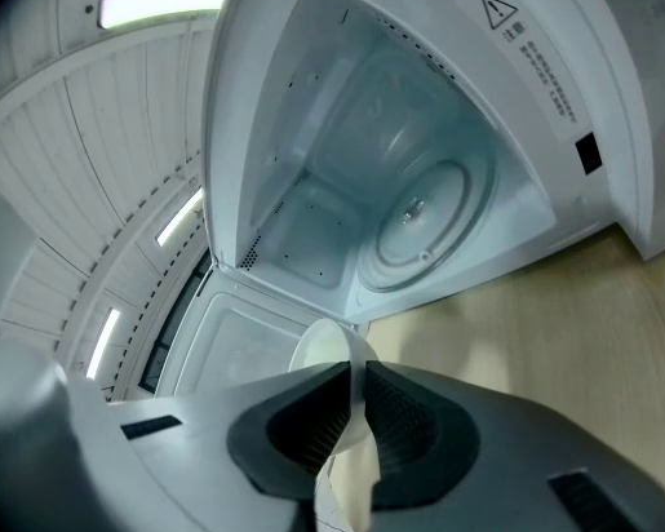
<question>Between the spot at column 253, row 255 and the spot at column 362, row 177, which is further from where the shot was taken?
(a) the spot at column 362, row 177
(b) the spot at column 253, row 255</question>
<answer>a</answer>
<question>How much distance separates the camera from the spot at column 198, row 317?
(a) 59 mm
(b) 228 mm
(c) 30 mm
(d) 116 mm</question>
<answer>b</answer>
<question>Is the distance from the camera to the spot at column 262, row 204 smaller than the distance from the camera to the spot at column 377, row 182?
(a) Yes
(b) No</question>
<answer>a</answer>
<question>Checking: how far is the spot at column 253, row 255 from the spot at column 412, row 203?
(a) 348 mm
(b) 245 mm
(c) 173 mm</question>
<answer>b</answer>
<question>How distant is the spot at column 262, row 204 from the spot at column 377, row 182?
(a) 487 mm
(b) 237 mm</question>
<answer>b</answer>
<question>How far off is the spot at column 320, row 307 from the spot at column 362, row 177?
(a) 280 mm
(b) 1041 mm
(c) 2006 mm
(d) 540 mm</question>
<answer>a</answer>
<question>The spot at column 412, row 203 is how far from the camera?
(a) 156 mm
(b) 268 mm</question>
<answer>b</answer>
